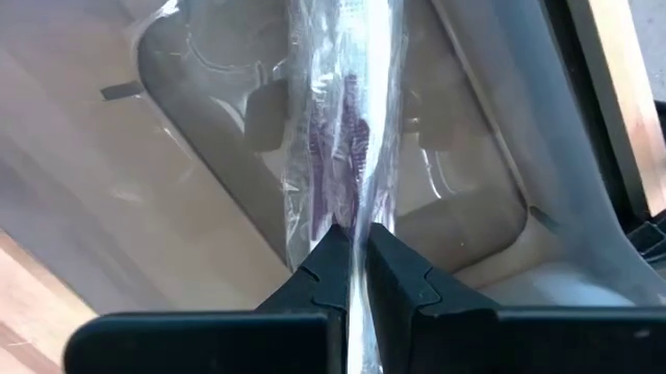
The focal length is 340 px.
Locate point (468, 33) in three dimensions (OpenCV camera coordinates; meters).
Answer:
(0.052, -0.057, 0.128)

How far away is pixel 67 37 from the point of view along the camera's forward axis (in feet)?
0.468

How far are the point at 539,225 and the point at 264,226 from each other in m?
0.133

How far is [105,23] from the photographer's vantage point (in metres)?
0.140

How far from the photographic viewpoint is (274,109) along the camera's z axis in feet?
0.488

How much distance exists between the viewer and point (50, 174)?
0.548 feet

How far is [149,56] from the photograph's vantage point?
144 mm

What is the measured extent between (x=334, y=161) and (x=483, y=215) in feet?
0.307

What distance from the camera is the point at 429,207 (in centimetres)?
16.4

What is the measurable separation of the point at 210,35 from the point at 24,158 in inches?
4.50

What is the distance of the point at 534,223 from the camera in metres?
0.161

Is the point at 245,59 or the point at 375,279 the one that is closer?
the point at 375,279

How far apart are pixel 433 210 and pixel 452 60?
0.068 meters

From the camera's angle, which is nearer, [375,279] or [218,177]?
[375,279]

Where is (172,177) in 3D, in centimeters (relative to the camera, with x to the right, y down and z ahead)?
(-7.8, -0.3, 16.5)

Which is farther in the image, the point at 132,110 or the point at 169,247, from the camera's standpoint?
the point at 169,247

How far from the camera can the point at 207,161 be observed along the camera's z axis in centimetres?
16.2
